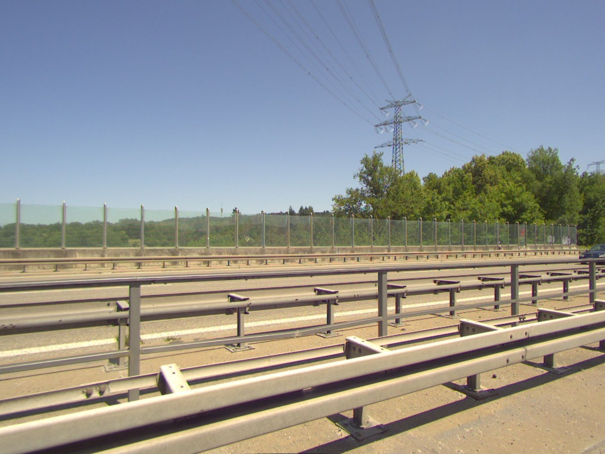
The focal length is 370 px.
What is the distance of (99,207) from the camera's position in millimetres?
20755

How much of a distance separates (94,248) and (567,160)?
57662mm

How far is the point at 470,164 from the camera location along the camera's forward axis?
6416 centimetres

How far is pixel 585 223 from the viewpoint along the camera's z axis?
58.0 meters

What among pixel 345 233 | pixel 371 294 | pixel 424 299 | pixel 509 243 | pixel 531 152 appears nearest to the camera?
pixel 371 294

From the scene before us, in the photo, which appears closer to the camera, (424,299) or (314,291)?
(314,291)

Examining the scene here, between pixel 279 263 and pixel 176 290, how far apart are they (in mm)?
14028

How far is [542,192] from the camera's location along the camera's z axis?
52.7m

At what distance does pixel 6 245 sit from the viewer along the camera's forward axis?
18.4m

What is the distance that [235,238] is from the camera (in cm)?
2492

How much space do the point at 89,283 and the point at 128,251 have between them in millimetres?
9387

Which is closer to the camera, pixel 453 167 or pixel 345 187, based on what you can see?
pixel 345 187

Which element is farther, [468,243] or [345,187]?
[345,187]

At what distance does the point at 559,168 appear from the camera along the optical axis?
166ft

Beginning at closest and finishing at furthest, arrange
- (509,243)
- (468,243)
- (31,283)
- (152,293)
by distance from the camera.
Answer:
1. (152,293)
2. (31,283)
3. (468,243)
4. (509,243)

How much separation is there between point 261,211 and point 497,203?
37518 mm

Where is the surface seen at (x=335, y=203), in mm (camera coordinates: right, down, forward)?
(5943, -4060, 66858)

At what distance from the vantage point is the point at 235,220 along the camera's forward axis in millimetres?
24984

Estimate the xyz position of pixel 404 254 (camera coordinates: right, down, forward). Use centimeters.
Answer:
(875, 224, 3222)

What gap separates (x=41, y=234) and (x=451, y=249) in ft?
104

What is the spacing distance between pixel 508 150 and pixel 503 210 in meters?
34.6

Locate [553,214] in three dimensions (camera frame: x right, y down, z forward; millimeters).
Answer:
(34020, -1623, 51588)

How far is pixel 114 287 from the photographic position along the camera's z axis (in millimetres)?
11506
